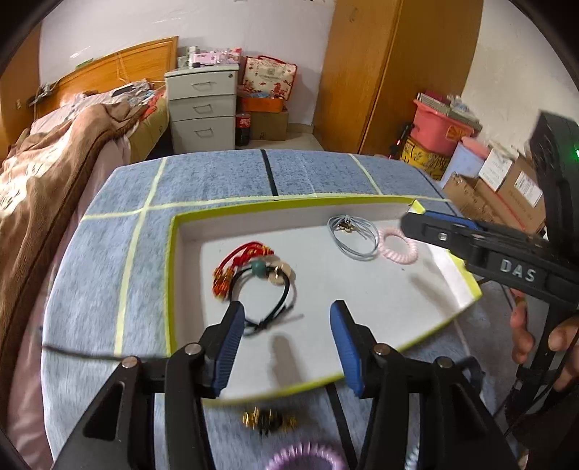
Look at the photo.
By my estimate, the surface at (437, 286) is 0.20 metres from the camera.
The distance between the camera and the surface at (182, 220) comes out to 0.18 metres.
The surface at (332, 140) appears at a camera distance of 1.28 metres.
From the lens, the surface at (457, 269) is about 0.19 metres away.
